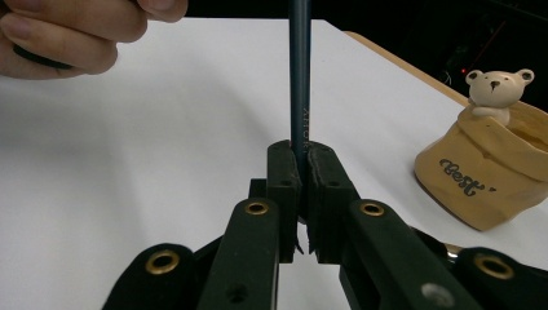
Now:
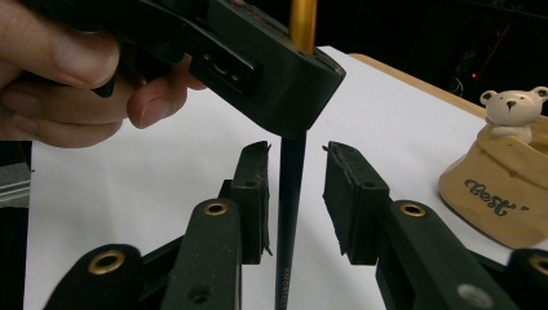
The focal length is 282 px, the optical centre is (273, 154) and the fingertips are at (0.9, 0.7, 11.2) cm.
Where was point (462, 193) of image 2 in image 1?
[435, 172]
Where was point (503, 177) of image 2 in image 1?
[477, 158]
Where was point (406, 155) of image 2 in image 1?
[387, 133]
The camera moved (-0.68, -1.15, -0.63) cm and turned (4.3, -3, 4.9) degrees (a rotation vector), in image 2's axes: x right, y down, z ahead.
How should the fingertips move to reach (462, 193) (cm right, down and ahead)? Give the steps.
In image 1: (435, 172)
Lens distortion: small
Corrected for the turn = (435, 172) rotated by (-4.3, 3, -4.9) degrees = (458, 179)
Parallax in y = 179 - 193 = -14 px
Pixels from centre = 179 - 154 = 25 px
Depth = (focal length * move down - pixels from centre * move ahead) / parallax = (282 * (-1.15) - 25 * (-0.63)) / (-14) = (-324.3 - (-15.75)) / (-14) = -308.55 / (-14) = 22.0 cm
Right of the camera: about 14.9 cm
Down from the camera: about 3.0 cm
From the fingertips = (right, down, depth) - fingertips = (14.9, 3.0, 22.0) - (0.9, 0.7, 11.2) = (14.0, 2.3, 10.8) cm
Between the fingers? no
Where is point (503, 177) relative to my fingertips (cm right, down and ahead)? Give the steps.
In image 1: (477, 158)
Lens distortion: small
Corrected for the turn = (477, 158) rotated by (-4.3, 3, -4.9) degrees = (501, 161)
Parallax in y = 161 - 177 = -16 px
Pixels from centre = 161 - 154 = 7 px
Depth = (focal length * move down - pixels from centre * move ahead) / parallax = (282 * (-1.15) - 7 * (-0.63)) / (-16) = (-324.3 - (-4.41)) / (-16) = -319.89 / (-16) = 20.0 cm
Right of the camera: about 16.5 cm
Down from the camera: about 1.6 cm
From the fingertips = (right, down, depth) - fingertips = (16.5, 1.6, 20.0) - (0.9, 0.7, 11.2) = (15.6, 0.9, 8.8) cm
Between the fingers? no
